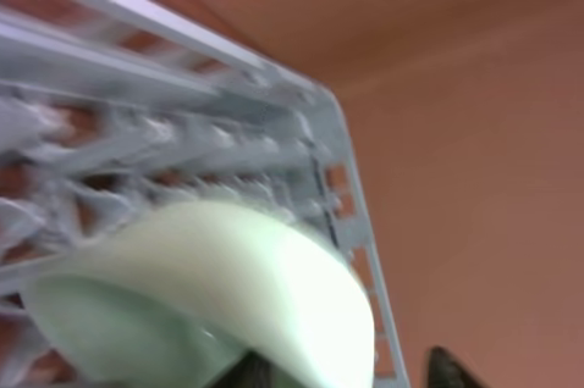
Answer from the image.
Question: Is the dishwasher rack located at x=161, y=99 to the gripper's left or to its right?
Answer: Left.

Question: What's the approach distance from the fingertips to the dishwasher rack located at x=161, y=99 in cm? No need to be exact. Don't use digits.
Answer: Twenty-one centimetres.

